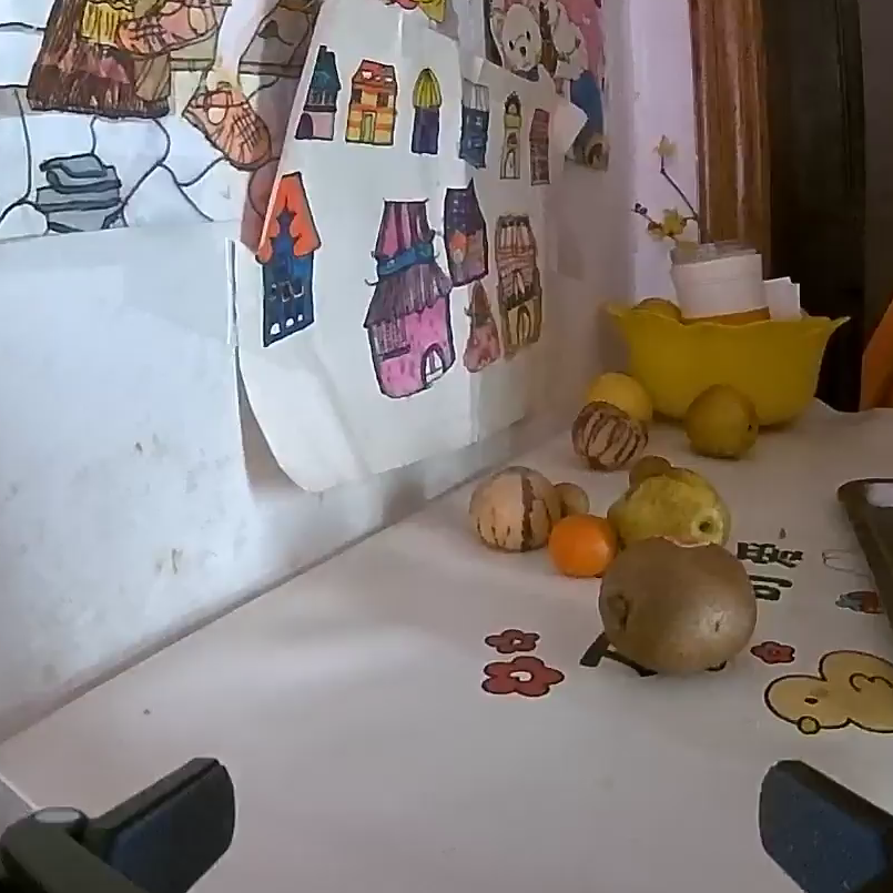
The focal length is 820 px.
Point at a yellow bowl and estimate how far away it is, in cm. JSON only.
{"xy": [723, 363], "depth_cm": 63.4}
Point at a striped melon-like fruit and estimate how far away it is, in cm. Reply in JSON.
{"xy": [509, 509], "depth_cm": 42.0}
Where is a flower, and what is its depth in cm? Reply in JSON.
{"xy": [672, 225], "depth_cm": 71.0}
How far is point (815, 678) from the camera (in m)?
0.303
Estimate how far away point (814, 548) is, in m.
0.433
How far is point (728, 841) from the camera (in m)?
0.219
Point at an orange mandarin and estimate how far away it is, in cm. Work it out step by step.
Location: (581, 546)
Endpoints: (571, 578), (592, 514)
Apparent size = sqrt((592 - 571)^2 + (578 - 514)^2) = 67 px
True size ≈ 3.3 cm
Distance = focal length * true size / apparent size = 820 * 3.3 / 67 = 40.4 cm
